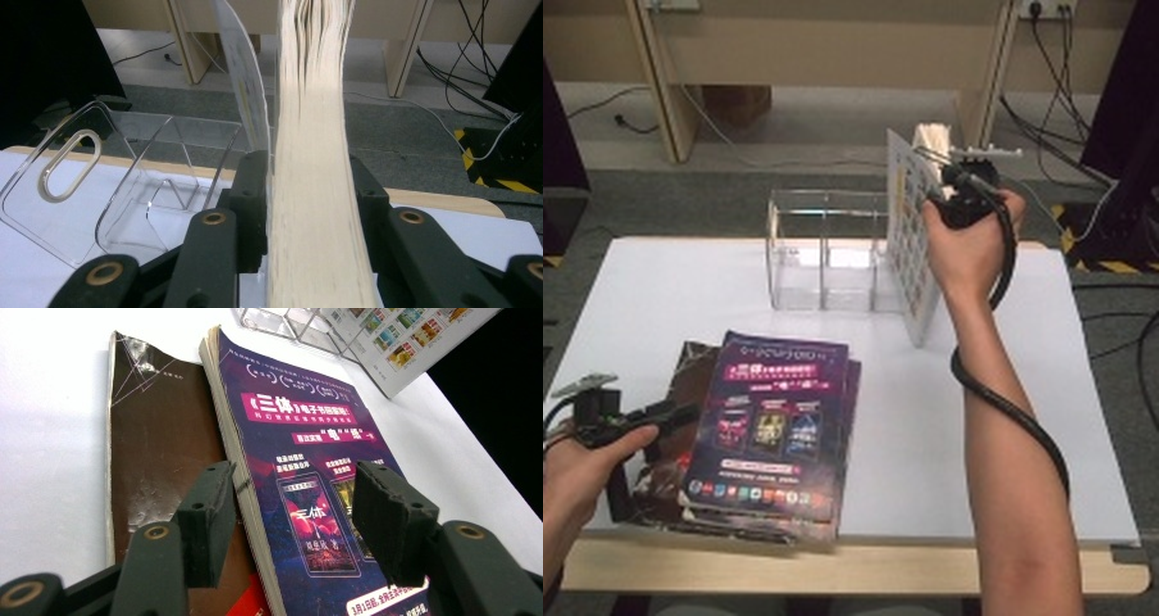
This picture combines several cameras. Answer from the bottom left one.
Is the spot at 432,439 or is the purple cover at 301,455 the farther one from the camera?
The spot at 432,439

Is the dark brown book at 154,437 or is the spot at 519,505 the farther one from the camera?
The spot at 519,505

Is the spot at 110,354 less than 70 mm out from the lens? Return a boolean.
False

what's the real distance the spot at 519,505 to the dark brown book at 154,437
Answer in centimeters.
57.2 cm

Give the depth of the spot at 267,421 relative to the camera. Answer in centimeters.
19.6 cm

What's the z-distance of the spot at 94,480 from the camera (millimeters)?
136 mm

